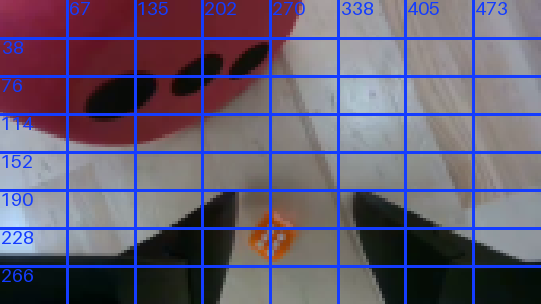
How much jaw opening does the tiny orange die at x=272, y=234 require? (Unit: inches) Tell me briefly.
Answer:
The width across the tiny orange die at x=272, y=234 works out to 0.6 inches.
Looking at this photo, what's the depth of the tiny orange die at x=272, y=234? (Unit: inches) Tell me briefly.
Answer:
The camera is separated from the tiny orange die at x=272, y=234 by 4.3 inches.
